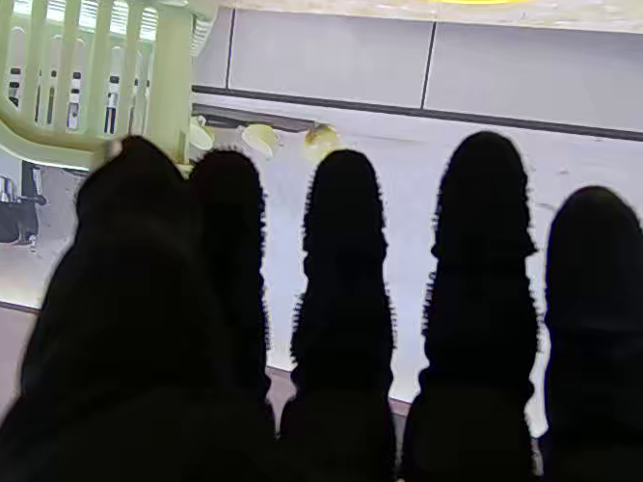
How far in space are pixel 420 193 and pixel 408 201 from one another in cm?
1.7

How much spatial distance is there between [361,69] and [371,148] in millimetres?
88

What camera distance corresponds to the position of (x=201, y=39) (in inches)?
17.97

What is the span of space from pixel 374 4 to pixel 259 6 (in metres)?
0.142

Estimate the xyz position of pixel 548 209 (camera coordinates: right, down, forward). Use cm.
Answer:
(23.6, -3.3, 52.7)

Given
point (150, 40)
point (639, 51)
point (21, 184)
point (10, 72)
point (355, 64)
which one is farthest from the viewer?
point (21, 184)

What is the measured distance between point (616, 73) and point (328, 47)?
0.999 feet

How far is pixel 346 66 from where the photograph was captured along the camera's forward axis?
582 millimetres

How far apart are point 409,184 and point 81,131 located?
0.326m

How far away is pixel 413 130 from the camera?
56.4cm

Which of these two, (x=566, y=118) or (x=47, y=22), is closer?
(x=47, y=22)

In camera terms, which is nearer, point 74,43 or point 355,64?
point 74,43

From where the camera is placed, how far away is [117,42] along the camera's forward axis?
388 millimetres

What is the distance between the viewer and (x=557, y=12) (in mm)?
430

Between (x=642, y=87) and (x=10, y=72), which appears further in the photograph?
(x=642, y=87)

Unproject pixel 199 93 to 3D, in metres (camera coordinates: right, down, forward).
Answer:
(-0.146, -0.179, 0.647)

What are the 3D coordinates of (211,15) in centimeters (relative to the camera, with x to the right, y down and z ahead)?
(-8.7, -18.1, 42.5)

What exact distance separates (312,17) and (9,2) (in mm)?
317

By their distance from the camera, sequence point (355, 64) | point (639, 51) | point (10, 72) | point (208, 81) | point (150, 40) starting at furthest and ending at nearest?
point (208, 81) > point (355, 64) > point (639, 51) > point (150, 40) > point (10, 72)

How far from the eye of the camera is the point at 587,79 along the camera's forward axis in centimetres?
50.2

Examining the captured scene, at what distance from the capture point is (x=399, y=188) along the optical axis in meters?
0.577

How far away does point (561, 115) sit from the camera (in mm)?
513

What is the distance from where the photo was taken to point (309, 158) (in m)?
0.608
